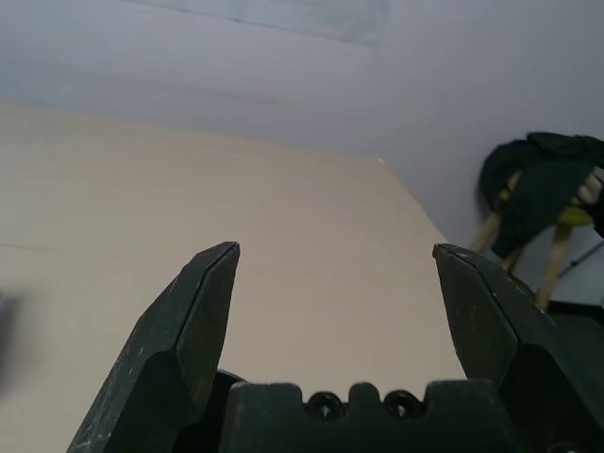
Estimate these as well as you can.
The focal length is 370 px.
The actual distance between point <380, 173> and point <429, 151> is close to 27.0 inches.
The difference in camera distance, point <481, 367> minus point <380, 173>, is -33.6 inches.
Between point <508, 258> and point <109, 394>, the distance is 62.4 inches.
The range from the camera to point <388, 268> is 21.0 inches.
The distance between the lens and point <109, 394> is 2.6 inches.
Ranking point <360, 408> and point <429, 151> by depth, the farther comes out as point <429, 151>.
